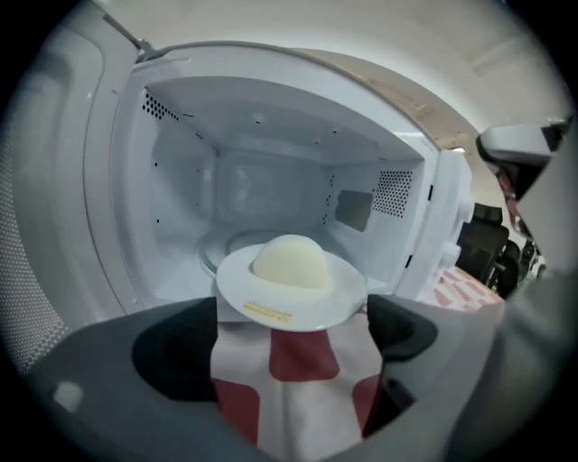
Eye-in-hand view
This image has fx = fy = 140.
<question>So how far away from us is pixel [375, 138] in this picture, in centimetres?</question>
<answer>12.4</answer>
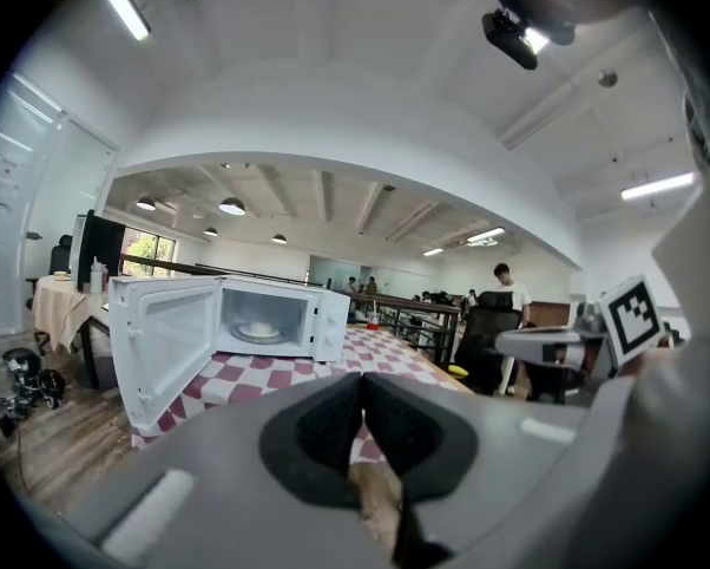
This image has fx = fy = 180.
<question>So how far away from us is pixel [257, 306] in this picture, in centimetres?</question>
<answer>66.3</answer>
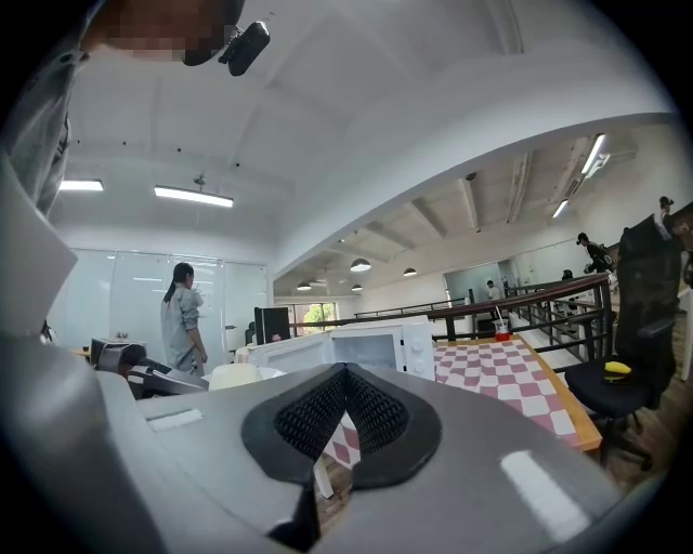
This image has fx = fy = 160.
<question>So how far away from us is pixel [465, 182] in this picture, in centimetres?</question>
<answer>289.1</answer>
